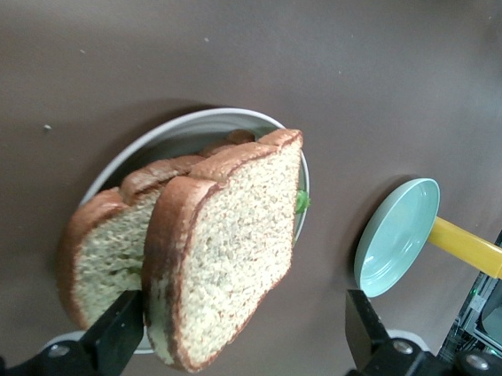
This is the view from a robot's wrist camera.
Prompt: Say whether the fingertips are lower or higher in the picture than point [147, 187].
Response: The fingertips are lower in the picture.

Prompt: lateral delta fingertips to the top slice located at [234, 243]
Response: Roughly 0.6 cm left for the top slice located at [234, 243].

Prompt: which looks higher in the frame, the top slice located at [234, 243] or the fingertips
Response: In the frame, the top slice located at [234, 243] appears higher than the fingertips.

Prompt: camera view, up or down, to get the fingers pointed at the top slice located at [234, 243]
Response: Nudge it up.

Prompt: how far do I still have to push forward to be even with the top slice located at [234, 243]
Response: Something like 1.4 cm.

